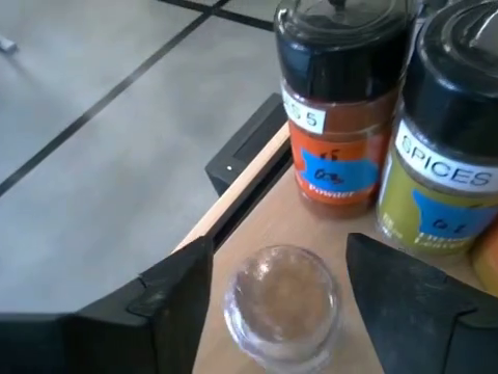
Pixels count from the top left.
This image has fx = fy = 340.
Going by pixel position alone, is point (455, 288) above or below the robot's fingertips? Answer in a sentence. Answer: In the photo, point (455, 288) is below the robot's fingertips.
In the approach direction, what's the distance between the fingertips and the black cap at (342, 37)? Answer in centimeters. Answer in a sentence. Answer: The black cap at (342, 37) lies ahead of the gripper tips, along the gripper axis, by 0.6cm.
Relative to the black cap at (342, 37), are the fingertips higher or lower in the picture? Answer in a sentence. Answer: The fingertips are lower in the picture.
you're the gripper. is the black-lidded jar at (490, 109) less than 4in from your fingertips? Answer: yes
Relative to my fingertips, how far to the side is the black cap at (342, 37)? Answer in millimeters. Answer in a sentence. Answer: The side-to-side move that centers the gripper on the black cap at (342, 37) is 16mm right.
